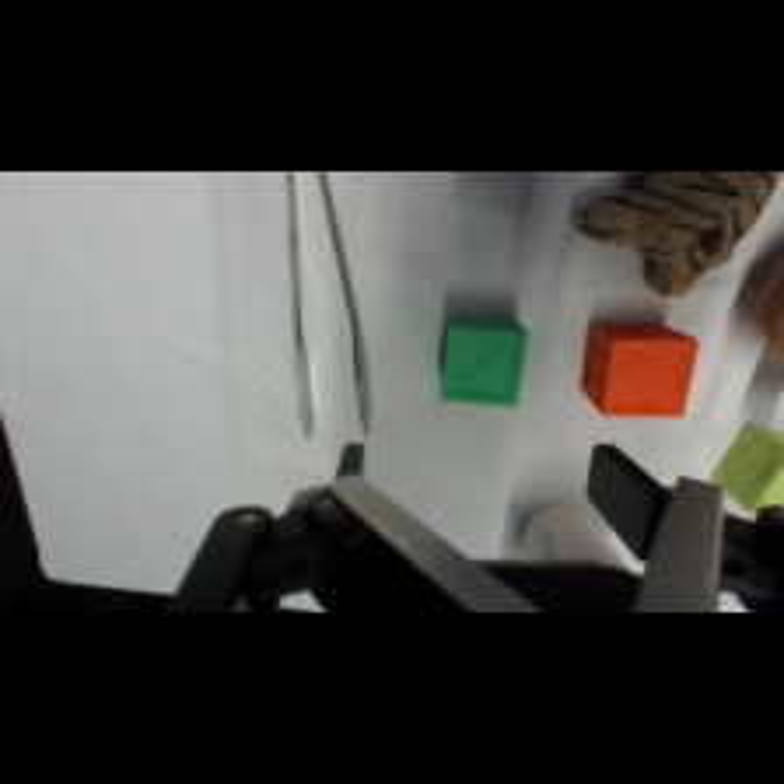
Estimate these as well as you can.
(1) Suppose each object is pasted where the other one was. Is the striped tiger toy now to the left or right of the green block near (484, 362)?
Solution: left
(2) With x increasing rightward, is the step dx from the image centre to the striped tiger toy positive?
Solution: yes
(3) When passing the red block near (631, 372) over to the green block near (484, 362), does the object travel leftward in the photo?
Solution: yes
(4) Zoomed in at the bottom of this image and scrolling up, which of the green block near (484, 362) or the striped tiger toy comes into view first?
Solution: the green block
